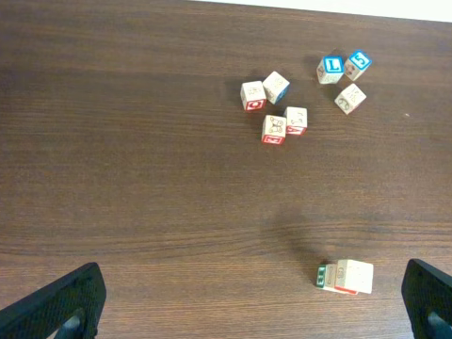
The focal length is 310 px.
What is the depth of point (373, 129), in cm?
49.5
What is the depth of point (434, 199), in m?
0.47
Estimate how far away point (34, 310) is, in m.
0.07
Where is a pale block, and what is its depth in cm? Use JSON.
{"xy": [275, 83], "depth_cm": 45.6}
